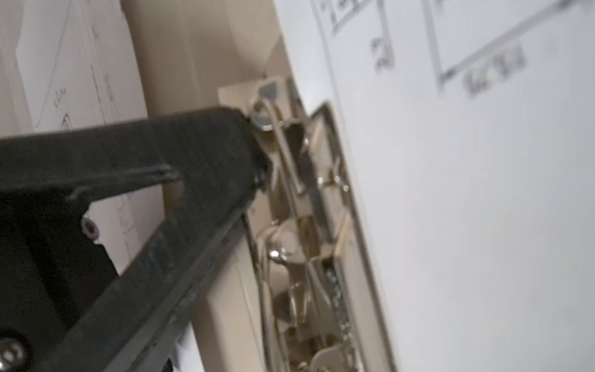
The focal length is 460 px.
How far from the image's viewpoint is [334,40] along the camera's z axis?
75mm

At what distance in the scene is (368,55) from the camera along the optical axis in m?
0.068

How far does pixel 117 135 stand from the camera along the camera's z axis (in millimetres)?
102

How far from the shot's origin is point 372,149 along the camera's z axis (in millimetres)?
71

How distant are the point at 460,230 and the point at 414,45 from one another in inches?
0.87

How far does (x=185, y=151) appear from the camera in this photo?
0.101m

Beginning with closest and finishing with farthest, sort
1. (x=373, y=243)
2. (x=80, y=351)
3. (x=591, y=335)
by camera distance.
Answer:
1. (x=591, y=335)
2. (x=373, y=243)
3. (x=80, y=351)

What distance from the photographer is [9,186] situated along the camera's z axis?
4.01 inches

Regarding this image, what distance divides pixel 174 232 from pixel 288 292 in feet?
0.087

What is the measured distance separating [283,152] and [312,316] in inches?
1.24

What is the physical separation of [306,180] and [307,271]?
0.017m

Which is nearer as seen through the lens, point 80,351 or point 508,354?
point 508,354

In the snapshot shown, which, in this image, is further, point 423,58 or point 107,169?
point 107,169

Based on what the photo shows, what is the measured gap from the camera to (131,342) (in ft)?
0.324

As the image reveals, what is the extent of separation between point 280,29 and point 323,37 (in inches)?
0.71

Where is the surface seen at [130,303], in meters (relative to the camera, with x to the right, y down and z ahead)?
(-0.035, 0.024, 0.097)

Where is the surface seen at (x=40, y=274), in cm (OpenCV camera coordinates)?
(-6.3, 2.1, 11.4)

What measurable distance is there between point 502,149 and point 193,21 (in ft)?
0.306

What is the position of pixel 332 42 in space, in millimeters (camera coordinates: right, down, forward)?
(5, -19, 75)

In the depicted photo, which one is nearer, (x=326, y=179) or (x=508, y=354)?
(x=508, y=354)

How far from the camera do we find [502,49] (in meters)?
0.052

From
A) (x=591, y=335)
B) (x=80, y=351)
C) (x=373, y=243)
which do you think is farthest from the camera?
(x=80, y=351)

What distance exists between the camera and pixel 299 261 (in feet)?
0.309
